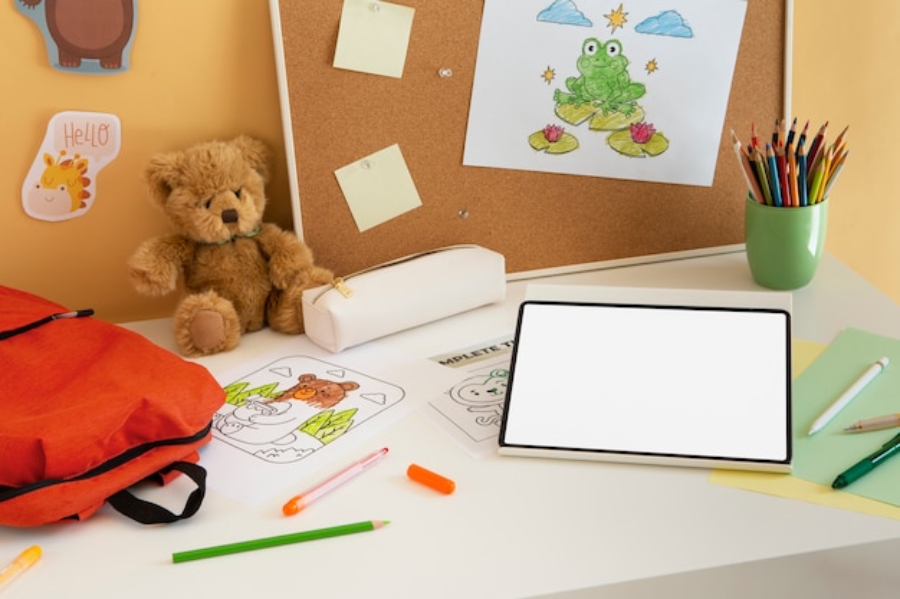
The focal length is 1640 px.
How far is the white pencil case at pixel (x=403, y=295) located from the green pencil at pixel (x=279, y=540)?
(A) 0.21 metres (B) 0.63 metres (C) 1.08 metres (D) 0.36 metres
(D) 0.36 metres
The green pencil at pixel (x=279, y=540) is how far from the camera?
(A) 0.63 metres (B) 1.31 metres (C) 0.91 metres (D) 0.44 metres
(B) 1.31 metres
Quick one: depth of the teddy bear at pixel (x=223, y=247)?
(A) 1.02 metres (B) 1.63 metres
(B) 1.63 metres
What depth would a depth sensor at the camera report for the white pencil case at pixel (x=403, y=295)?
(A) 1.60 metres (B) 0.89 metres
(A) 1.60 metres
